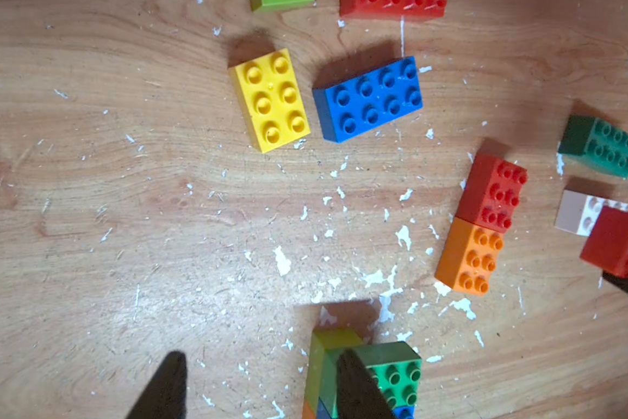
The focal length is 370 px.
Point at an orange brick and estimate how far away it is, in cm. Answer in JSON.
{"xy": [474, 244], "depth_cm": 26.8}
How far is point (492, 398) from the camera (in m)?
0.331
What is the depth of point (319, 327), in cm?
26.1
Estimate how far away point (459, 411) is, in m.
0.320
